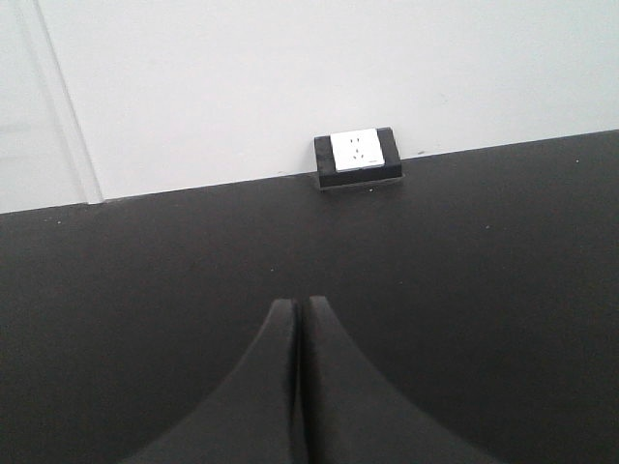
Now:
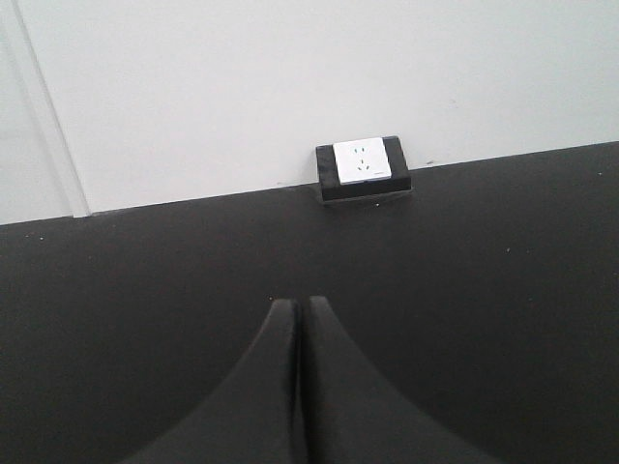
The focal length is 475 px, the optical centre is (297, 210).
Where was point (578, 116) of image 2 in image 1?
[560, 109]
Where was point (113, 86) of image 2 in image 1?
[125, 81]
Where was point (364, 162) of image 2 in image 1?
[359, 152]
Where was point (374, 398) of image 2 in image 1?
on the gripper
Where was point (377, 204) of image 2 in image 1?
[371, 190]
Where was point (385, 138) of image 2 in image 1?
[379, 129]
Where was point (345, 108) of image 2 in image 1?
[342, 101]
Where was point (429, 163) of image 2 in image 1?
[420, 153]
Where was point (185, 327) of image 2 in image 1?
[195, 296]
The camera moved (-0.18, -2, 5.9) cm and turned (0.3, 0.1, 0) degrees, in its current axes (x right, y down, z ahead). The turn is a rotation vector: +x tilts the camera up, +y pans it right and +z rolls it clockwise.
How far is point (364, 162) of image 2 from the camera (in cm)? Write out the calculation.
Same point in image 1: (359, 152)
Lens distortion: small
Without the rotation = (359, 152) rotated by (-0.3, -0.1, 0) degrees = (358, 155)
Shift in y = 155 - 162 = -7 px, too small to triangulate
Depth: about 79.3 cm
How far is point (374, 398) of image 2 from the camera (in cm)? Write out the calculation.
Same point in image 1: it moves with the camera, so can't triangulate
Depth: about 7.3 cm
